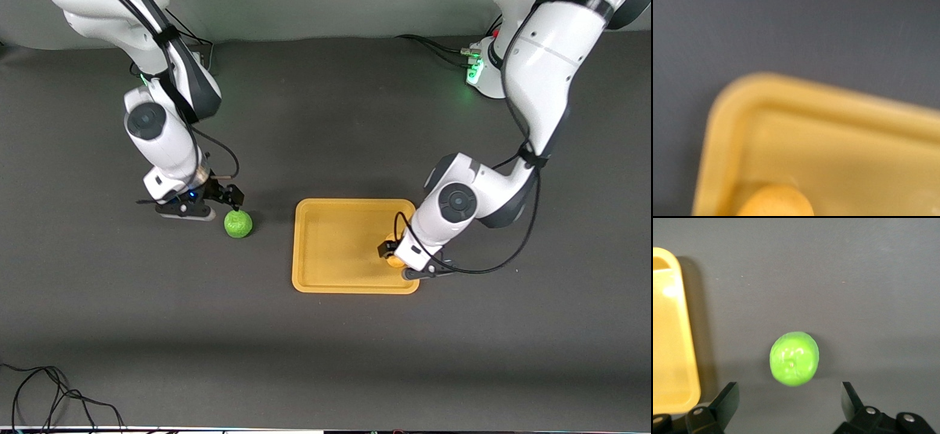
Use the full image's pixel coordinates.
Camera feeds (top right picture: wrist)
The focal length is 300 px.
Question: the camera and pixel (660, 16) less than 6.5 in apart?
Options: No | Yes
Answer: No

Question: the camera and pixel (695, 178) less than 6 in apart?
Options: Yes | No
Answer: No

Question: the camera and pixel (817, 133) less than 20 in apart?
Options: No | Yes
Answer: Yes

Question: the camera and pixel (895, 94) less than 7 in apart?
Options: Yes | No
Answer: No

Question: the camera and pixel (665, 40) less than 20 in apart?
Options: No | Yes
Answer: Yes

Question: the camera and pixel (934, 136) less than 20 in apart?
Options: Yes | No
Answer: Yes

